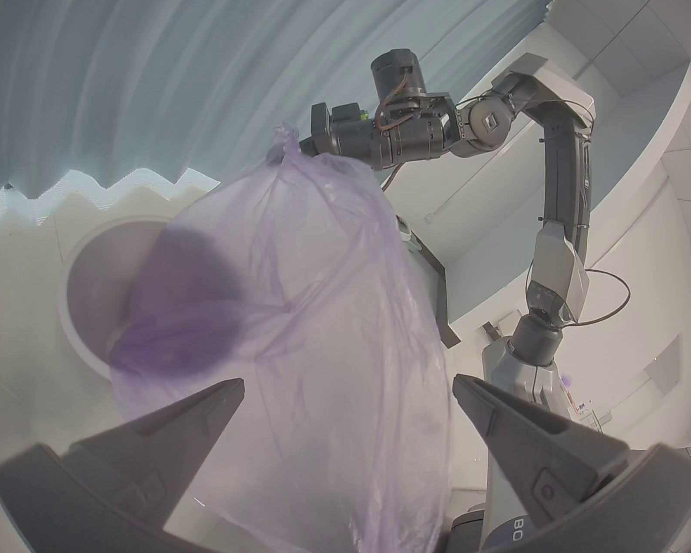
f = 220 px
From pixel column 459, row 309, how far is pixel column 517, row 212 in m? 1.17 metres
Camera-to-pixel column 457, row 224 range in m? 1.94 metres
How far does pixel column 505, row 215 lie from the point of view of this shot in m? 1.73 metres
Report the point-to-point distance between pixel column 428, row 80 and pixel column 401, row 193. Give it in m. 1.09 metres
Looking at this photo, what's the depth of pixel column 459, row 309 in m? 1.22 metres
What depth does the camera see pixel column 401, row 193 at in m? 2.03 metres
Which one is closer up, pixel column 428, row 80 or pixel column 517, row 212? pixel column 428, row 80
